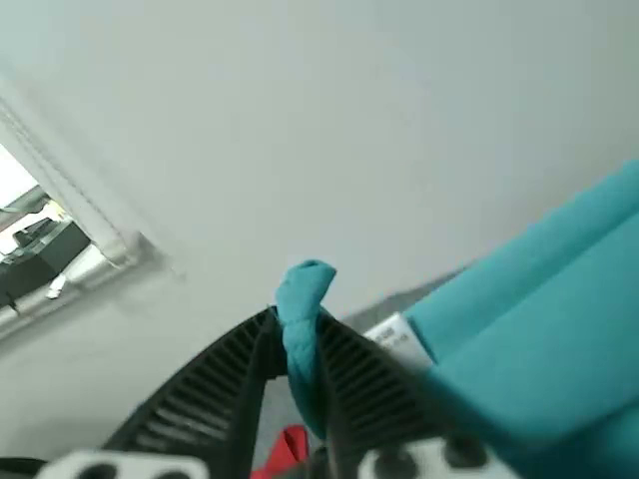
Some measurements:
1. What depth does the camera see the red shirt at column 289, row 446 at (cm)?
53.1 centimeters.
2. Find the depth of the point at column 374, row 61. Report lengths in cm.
48.0 centimeters.
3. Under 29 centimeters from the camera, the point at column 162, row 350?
No.
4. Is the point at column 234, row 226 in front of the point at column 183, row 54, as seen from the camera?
No.
